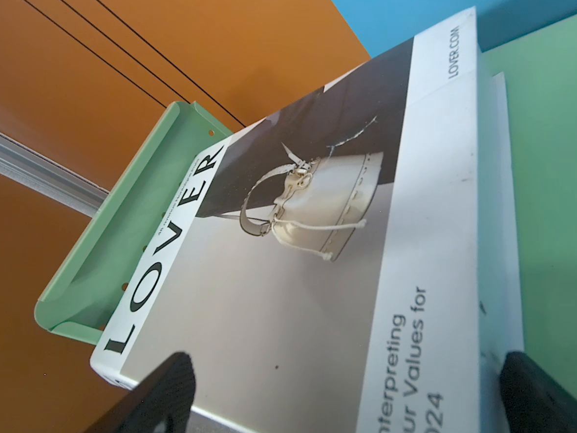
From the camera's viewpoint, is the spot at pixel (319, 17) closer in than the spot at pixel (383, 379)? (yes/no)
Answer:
No.
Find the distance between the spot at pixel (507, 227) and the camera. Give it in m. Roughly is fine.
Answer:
0.11 meters.
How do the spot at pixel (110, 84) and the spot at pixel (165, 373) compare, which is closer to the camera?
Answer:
The spot at pixel (165, 373).
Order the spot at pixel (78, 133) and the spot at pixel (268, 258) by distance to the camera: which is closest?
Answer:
The spot at pixel (268, 258).
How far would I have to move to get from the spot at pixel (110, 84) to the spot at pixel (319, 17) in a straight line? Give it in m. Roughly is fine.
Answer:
0.30 meters.
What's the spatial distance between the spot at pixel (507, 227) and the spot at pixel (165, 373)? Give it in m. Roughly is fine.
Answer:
0.12 meters.
